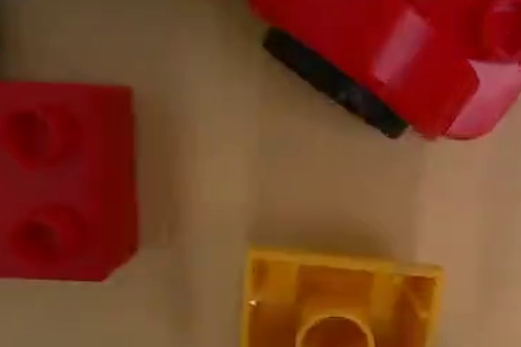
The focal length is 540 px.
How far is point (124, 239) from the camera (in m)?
0.102
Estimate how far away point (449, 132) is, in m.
0.086
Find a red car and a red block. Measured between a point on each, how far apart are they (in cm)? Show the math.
Red car: at (431, 19), depth ≈ 7.7 cm
Red block: at (13, 178), depth ≈ 8.8 cm
Gap across the image ≈ 7.0 cm
Depth gap = 8.8 - 7.7 = 1.1 cm
Total distance = sqrt(gap across the image^2 + depth gap^2) = sqrt(7.0^2 + 1.1^2) = 7.1 cm
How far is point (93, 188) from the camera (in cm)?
9.0
